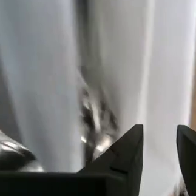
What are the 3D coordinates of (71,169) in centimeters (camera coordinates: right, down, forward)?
(-1.5, 4.2, 11.8)

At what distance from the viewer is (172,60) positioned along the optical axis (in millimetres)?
168

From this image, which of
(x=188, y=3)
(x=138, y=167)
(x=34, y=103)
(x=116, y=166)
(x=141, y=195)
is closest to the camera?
(x=116, y=166)

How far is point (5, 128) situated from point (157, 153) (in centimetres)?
16.5

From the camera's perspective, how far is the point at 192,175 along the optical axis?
0.241ft

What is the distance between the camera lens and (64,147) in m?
0.11

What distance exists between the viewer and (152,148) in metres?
0.22

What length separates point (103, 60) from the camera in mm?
133

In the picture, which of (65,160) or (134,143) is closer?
(134,143)

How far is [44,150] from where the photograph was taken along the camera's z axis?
112 millimetres

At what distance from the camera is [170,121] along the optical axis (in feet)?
0.62

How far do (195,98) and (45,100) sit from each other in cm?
32.1

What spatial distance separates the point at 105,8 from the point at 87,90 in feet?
0.17

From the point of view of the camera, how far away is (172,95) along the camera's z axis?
0.586 ft

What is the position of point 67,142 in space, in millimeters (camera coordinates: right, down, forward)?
(-16, 25, 112)

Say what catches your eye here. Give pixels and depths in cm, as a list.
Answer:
- tray [92, 118]: 13.5 cm

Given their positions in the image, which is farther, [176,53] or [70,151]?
[176,53]

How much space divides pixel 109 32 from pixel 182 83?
0.08 m
